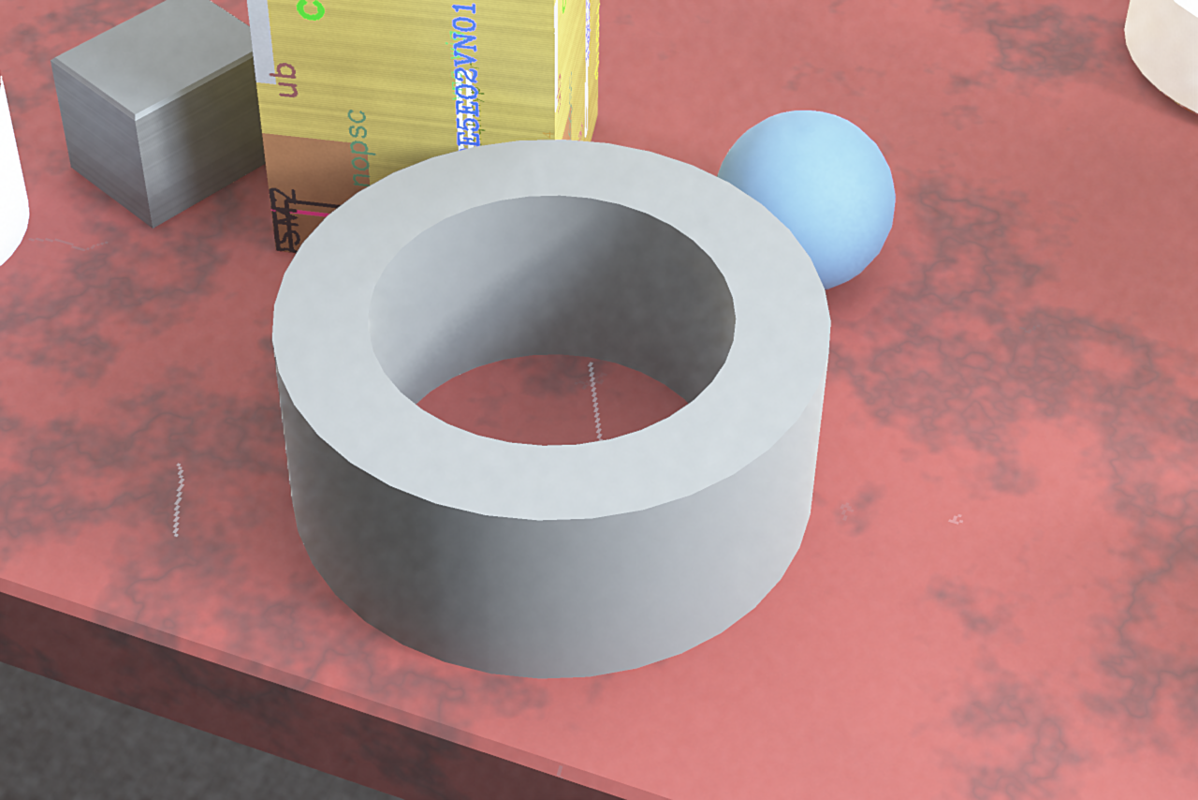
The distance from the camera to point (243, 6) comes out to 63 centimeters.
From the viewpoint of this photo, the block at (163, 108) is 54 centimeters away.
From where the picture was taken, the ball at (818, 187) is about 52 centimeters away.
The distance between the lens and point (1043, 299) is 55 centimeters.
In this image, the depth of point (219, 126) is roughly 56 centimeters.
From where the picture was taken, point (292, 380) is about 46 centimeters away.
